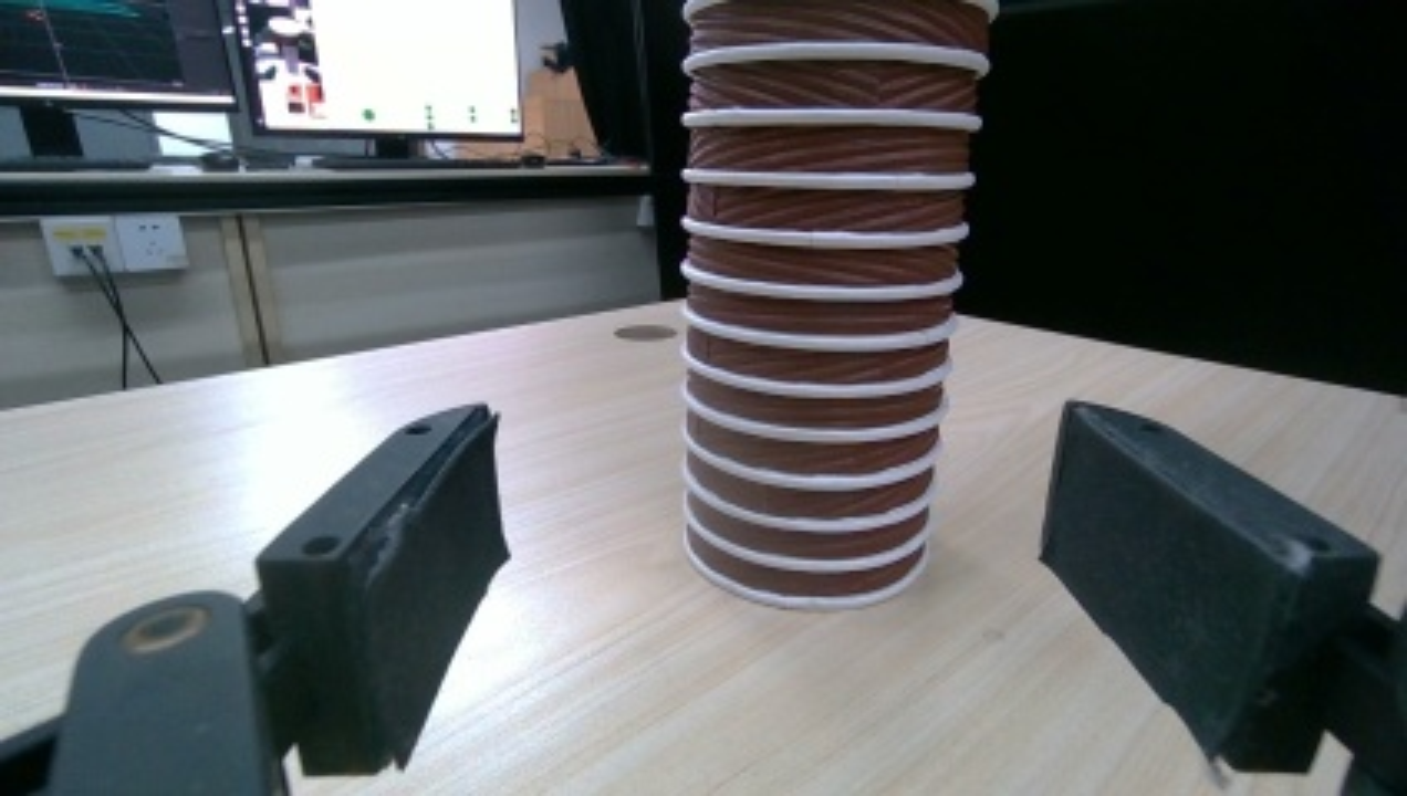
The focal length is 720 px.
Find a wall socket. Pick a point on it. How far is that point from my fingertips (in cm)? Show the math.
Where the fingertips would meet: at (769, 439), depth: about 11.2 cm
Wall socket: at (117, 243), depth: about 111.0 cm
Forward = object depth - fingertip depth = 111.0 - 11.2 = 99.8 cm
Right of the fingertips: about -91.9 cm
Down from the fingertips: about -24.6 cm
Total distance = sqrt(forward^2 + right^2 + down^2) = sqrt(99.8^2 + (-91.9)^2 + (-24.6)^2) = 137.9 cm
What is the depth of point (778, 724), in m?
0.177
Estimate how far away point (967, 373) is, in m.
0.462
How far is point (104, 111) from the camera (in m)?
1.382
